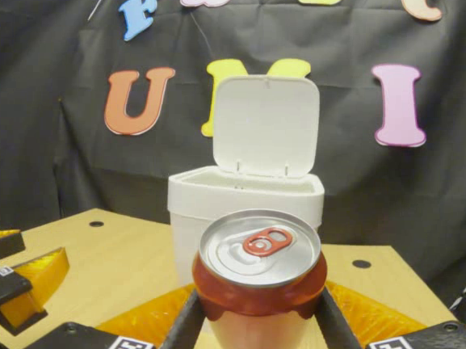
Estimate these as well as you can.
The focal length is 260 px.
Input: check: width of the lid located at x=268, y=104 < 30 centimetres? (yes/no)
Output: Yes.
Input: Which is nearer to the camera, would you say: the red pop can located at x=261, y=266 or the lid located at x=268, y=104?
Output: The red pop can.
